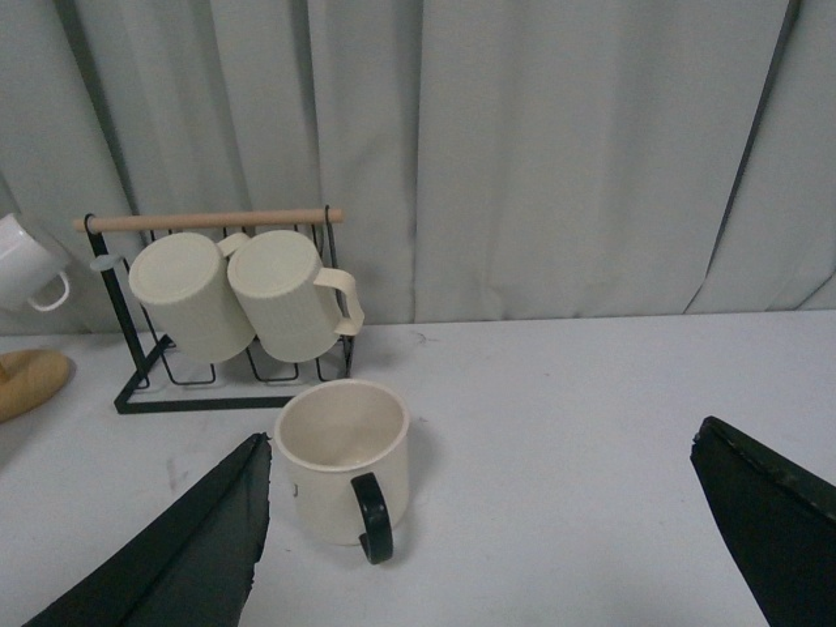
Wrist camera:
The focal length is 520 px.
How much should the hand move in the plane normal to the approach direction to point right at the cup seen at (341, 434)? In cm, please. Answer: left: 7.2 cm / down: 22.4 cm
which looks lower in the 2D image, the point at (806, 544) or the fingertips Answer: the point at (806, 544)
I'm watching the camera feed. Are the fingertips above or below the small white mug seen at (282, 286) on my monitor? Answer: below
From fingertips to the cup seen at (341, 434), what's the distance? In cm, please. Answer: 33.9 cm
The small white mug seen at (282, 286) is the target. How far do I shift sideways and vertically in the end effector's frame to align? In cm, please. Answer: left: 11.5 cm / down: 11.1 cm
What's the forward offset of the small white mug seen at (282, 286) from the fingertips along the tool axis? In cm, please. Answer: 28.7 cm
